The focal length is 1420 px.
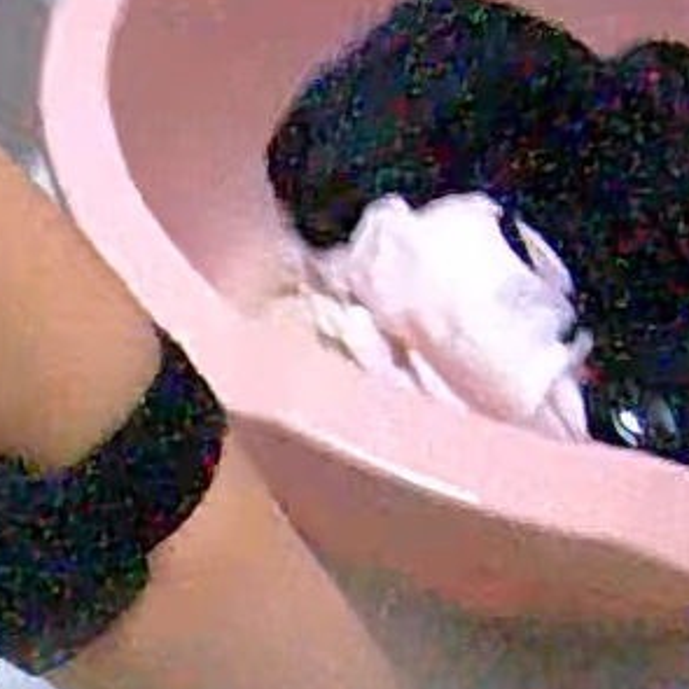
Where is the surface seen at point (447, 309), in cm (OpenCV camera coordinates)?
(3.8, -1.3, 53.0)

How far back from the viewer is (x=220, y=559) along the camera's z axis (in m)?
0.25

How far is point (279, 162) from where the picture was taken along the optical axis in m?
0.73

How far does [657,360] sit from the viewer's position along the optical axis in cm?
67.9

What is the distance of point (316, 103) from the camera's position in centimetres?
71.4

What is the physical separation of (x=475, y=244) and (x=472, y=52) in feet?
0.61

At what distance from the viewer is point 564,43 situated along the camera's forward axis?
693 millimetres

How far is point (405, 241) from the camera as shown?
1.908 feet

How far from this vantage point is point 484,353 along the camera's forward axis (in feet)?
1.71

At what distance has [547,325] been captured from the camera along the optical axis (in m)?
0.53

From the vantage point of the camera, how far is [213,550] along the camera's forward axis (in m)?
0.24

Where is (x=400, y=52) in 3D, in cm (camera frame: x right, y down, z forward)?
(2.8, -14.6, 71.2)

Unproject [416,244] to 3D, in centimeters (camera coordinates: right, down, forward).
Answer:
(2.9, -4.1, 57.5)
